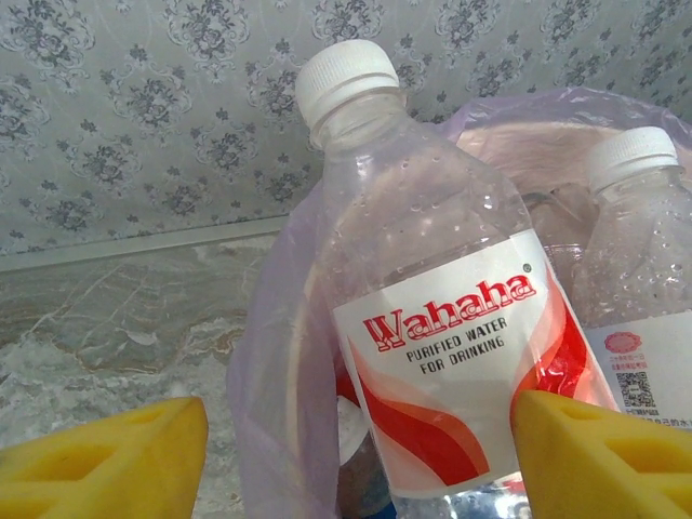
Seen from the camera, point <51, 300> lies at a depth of 0.431 m.
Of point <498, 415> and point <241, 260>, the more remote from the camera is point <241, 260>.
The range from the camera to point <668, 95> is 0.564 m.
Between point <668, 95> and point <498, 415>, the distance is 0.663 m.
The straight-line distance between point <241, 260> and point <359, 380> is 0.400 m.
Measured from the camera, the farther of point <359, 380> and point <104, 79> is point <104, 79>.
